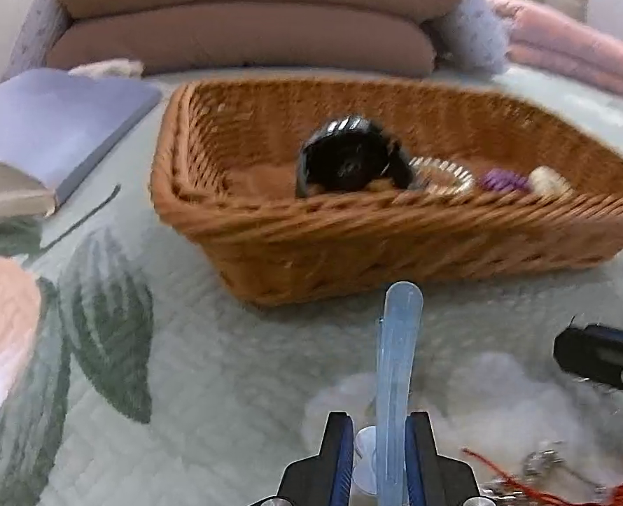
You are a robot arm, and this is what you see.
How much distance separates the camera from pixel (619, 257)? In inches, please. Reply in plain English.
It's 9.9 in away.

The pale blue clip located at (393, 395) vs the book located at (34, 127), which is nearer the lens? Reply in plain English.
The pale blue clip is closest.

Which is closer to where the photo was taken from, the black watch located at (353, 167) or pixel (38, 343)? Reply in plain English.
Going with pixel (38, 343).

what depth is pixel (577, 317) at
In inches, please. Reply in plain English.
Looks like 7.7 in.

